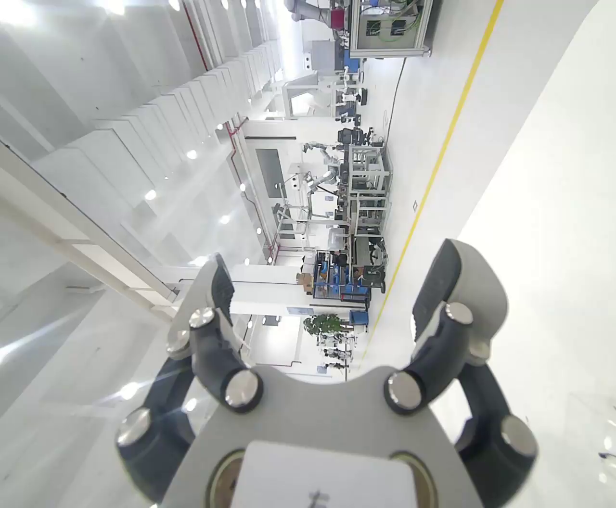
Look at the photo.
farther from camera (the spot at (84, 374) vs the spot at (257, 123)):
the spot at (257, 123)
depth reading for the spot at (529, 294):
39 cm
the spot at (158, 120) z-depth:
303 cm
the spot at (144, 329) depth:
366 cm
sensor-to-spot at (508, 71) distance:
123 cm
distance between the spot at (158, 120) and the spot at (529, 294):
420 cm
